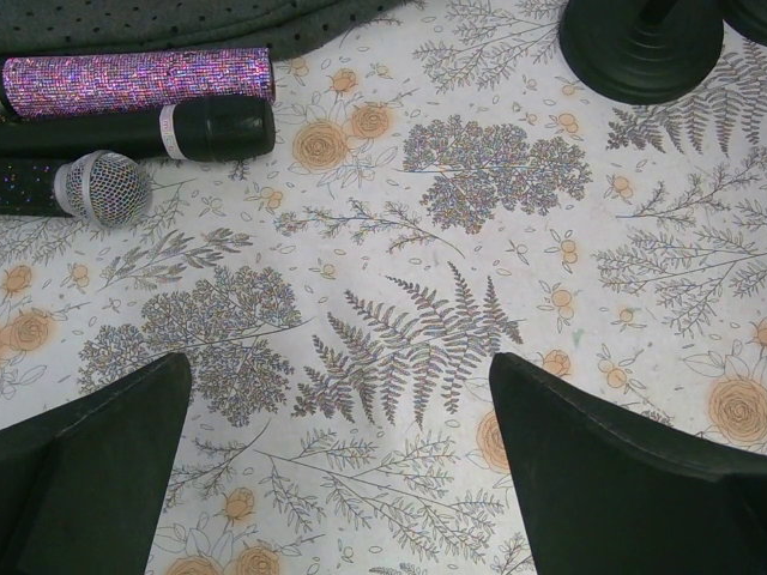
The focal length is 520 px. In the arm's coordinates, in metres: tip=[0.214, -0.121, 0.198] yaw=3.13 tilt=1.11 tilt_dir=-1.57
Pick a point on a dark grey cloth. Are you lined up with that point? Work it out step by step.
Dark grey cloth: pixel (7, 26)
Spot straight below the gripper: (356, 389)
Gap right in the image ≈ -0.251 m
Gap up in the image ≈ 0.254 m
Image right, in the arm's axes = (cos(yaw), sin(yaw)) = (cos(3.13), sin(3.13)) = (-1.000, 0.012)
Image up, in the arm's axes = (-sin(yaw), cos(yaw)) = (-0.012, -1.000)
Move = gap right * image right + gap up * image up = -0.251 * (-1.000, 0.012) + 0.254 * (-0.012, -1.000) = (0.248, -0.257) m
New position = tip + move = (0.214, -0.121) + (0.248, -0.257) = (0.462, -0.378) m
Length of the move = sqrt(0.248^2 + (-0.257)^2) = 0.357 m
Lined up (within 0.02 m)? 0.357 >= 0.02, so no
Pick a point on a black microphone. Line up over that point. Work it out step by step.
Black microphone: pixel (212, 128)
Spot straight below the gripper: (356, 389)
Gap right in the image ≈ -0.093 m
Gap up in the image ≈ 0.165 m
Image right, in the arm's axes = (cos(yaw), sin(yaw)) = (cos(3.13), sin(3.13)) = (-1.000, 0.012)
Image up, in the arm's axes = (-sin(yaw), cos(yaw)) = (-0.012, -1.000)
Move = gap right * image right + gap up * image up = -0.093 * (-1.000, 0.012) + 0.165 * (-0.012, -1.000) = (0.091, -0.166) m
New position = tip + move = (0.214, -0.121) + (0.091, -0.166) = (0.305, -0.287) m
Length of the move = sqrt(0.091^2 + (-0.166)^2) = 0.189 m
Lined up before moving (within 0.02 m)? 0.189 >= 0.02, so no
